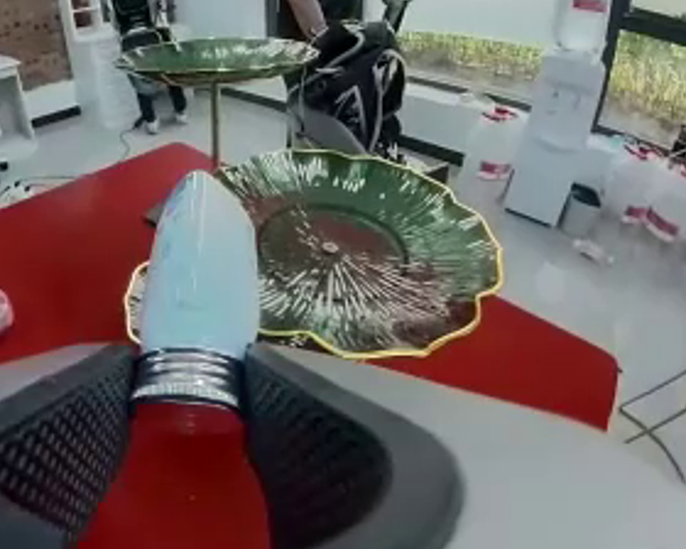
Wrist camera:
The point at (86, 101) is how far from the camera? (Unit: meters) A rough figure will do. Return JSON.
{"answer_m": 2.44}

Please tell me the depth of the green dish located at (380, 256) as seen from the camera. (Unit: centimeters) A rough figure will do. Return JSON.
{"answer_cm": 24}

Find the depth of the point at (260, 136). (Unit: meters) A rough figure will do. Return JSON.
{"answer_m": 2.62}

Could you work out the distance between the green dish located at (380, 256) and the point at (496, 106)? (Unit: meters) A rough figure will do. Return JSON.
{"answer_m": 2.14}

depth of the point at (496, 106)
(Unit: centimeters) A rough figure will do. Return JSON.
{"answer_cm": 200}

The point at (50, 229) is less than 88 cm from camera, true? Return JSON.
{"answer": true}

